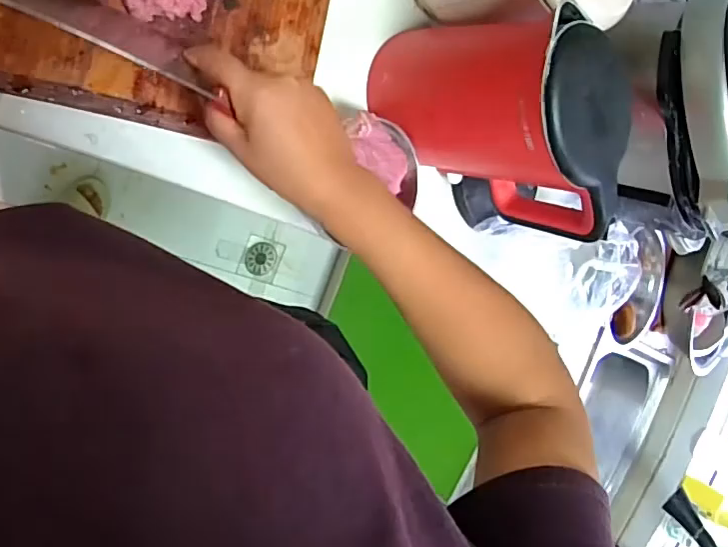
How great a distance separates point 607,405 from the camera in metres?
1.194

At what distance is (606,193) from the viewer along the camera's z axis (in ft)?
1.607

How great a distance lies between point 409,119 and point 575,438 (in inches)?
14.83

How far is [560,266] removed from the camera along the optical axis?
32.04 inches

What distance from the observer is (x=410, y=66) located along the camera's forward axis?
59.5 cm

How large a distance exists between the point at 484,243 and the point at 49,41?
0.522 meters

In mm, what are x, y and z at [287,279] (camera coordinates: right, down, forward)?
(-180, 13, 1428)

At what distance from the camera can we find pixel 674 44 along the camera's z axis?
0.567 meters

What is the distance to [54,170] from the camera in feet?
3.570

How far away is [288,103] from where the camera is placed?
393 mm

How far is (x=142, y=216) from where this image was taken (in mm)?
1186

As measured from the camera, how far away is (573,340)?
90.3 centimetres

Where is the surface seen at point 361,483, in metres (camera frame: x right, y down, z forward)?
(0.002, 0.068, 0.195)

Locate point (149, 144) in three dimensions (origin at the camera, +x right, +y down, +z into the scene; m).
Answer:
(-0.181, -0.112, 0.495)
